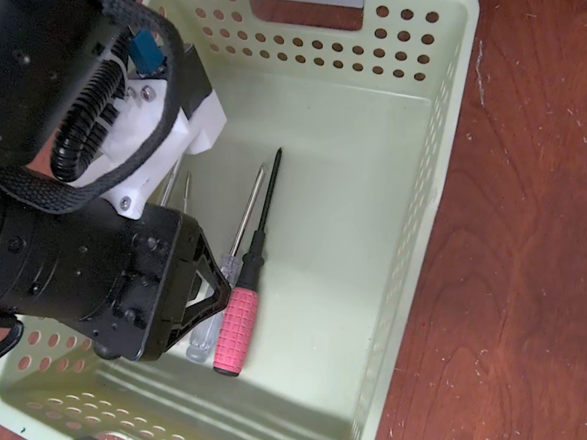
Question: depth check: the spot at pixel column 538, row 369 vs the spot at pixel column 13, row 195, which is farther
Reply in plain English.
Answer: The spot at pixel column 538, row 369 is the farther one.

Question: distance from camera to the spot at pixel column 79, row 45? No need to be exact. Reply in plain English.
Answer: About 121 mm.

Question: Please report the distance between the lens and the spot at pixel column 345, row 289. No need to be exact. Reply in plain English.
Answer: Roughly 276 mm.

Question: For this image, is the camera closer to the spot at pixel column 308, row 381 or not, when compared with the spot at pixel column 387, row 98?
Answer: Yes.

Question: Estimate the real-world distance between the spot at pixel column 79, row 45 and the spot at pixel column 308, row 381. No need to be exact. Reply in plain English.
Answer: ~216 mm

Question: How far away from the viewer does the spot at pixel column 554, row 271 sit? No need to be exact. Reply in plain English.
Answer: 262 mm, roughly.

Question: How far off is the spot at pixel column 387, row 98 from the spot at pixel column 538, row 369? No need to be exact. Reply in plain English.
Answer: Just about 202 mm.

